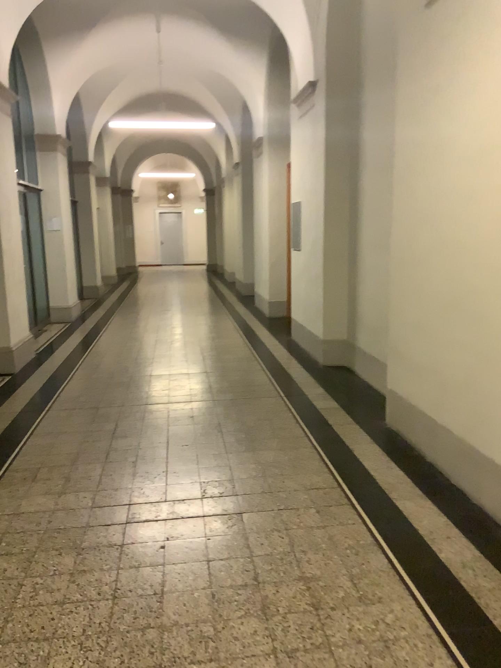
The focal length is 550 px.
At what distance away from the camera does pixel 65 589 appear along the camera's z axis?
2318 mm

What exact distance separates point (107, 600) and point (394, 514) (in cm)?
148

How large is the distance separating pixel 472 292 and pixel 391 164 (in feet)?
6.38

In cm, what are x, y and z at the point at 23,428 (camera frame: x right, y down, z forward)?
(-173, 78, 426)

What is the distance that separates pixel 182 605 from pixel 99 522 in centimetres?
83

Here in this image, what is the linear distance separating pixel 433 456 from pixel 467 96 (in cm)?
211

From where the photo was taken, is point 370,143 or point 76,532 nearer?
point 76,532

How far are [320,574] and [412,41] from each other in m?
3.17

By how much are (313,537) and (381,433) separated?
1509mm

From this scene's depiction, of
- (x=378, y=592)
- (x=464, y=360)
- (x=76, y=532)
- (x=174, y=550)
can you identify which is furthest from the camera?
(x=464, y=360)

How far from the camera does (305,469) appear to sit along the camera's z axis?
3.46 meters

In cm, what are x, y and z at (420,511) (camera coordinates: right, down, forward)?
(89, 97, 290)

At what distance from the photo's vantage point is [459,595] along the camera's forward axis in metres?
2.24

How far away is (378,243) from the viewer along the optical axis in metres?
4.99

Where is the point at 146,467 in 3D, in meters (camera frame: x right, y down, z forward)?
(-0.65, 0.89, 3.51)

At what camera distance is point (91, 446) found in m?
3.85

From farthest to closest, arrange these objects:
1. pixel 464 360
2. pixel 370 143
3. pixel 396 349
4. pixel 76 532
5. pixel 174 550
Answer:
1. pixel 370 143
2. pixel 396 349
3. pixel 464 360
4. pixel 76 532
5. pixel 174 550

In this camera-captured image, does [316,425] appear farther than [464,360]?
Yes

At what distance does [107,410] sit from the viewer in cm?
461

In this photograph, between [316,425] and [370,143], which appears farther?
[370,143]

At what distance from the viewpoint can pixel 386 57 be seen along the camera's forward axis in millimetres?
4094

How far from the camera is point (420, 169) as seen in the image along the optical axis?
3490 millimetres

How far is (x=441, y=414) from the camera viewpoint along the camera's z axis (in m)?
3.39
